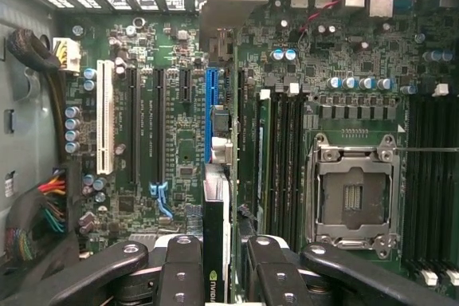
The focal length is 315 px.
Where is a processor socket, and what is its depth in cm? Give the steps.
Position in the image: (350, 199)
Endpoints: (307, 195), (397, 197)
Apparent span = √((397 - 307)² + (197 - 195)²) = 90 px
Physical span ≈ 7.5 cm
Distance = focal length · physical span / apparent span = 315 · 7.5 / 90 = 26.2 cm
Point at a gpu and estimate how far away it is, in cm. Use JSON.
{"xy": [215, 221], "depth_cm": 11.9}
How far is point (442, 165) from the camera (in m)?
0.252
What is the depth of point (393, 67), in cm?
24.9
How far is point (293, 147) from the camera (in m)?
0.249
